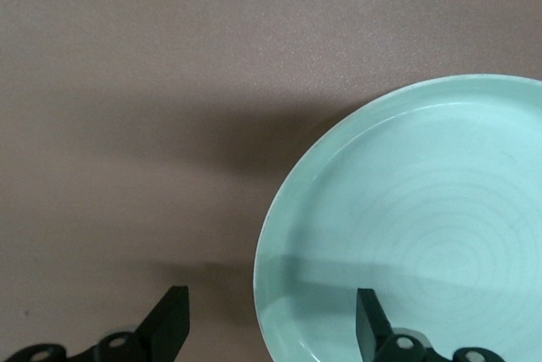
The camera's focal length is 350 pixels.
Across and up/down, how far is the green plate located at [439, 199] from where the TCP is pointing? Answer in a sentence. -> That's 7.7 centimeters to the right and 4.7 centimeters up.
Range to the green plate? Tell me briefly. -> 16.4 centimeters or so.
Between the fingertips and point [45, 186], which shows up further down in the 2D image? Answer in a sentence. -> In the 2D image, the fingertips appear further down.
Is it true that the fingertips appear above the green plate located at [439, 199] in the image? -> No.
